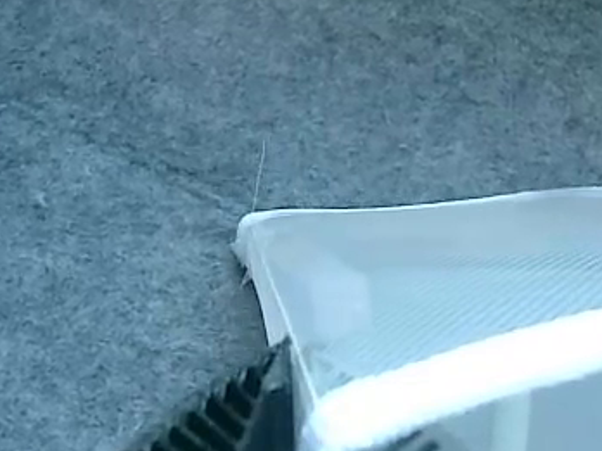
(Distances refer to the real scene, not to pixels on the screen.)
* **d(pixel column 362, row 127, pixel column 518, row 47):** 3.0 inches
* **lens-to-pixel column 518, row 47 distance:** 13.1 inches
* **pixel column 571, row 66 distance from pixel column 511, row 133:** 1.7 inches
